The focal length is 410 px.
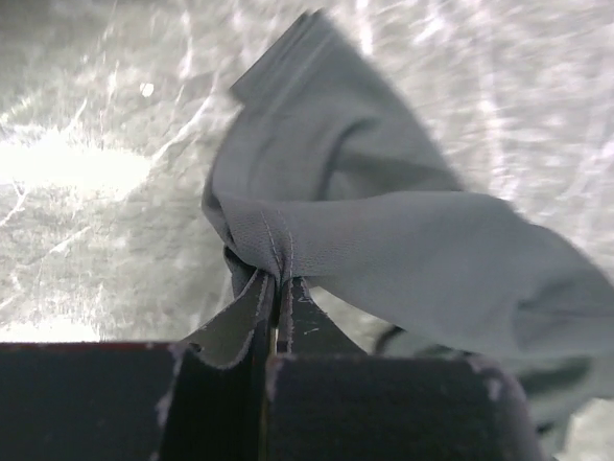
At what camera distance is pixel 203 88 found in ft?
0.817

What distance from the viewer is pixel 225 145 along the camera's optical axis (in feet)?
0.838

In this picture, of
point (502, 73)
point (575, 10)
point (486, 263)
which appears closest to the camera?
point (486, 263)

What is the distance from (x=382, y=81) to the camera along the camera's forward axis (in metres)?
0.289

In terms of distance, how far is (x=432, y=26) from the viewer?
1.002ft

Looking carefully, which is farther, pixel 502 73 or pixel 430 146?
pixel 502 73

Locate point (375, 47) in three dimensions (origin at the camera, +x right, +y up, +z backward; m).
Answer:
(0.049, 0.130, -0.289)

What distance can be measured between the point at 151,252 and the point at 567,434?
0.394 metres

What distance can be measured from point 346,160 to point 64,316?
199 millimetres

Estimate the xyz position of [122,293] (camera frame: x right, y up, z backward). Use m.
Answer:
(-0.110, -0.037, -0.241)

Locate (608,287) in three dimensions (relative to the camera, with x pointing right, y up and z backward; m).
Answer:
(0.247, -0.047, -0.336)

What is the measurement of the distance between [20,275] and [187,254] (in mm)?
91

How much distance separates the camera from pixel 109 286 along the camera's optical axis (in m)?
0.238

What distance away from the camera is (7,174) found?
0.216m

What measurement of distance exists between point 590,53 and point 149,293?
0.420 metres

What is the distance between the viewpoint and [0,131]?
21.3cm

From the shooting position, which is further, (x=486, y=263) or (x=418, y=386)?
(x=486, y=263)

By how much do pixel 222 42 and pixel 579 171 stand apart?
1.080 ft

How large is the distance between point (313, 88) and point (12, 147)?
0.181 meters

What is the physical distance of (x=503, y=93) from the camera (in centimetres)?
33.4

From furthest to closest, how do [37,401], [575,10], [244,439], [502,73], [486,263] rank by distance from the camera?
[575,10], [502,73], [486,263], [244,439], [37,401]

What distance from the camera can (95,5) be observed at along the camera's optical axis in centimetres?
22.5

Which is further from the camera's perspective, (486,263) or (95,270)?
(486,263)
